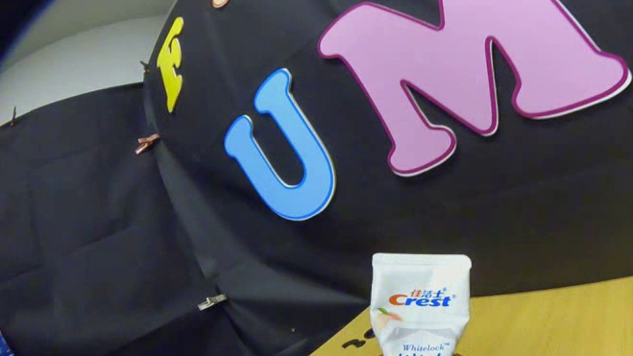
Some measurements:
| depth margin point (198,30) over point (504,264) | 12.6 inches |
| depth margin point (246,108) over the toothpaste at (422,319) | 21.9 inches |
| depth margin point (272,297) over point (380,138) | 17.8 inches |
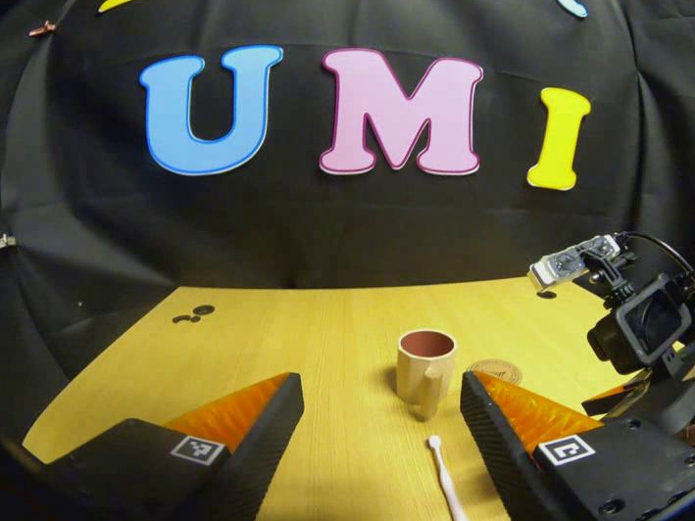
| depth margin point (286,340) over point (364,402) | 6.2 inches |
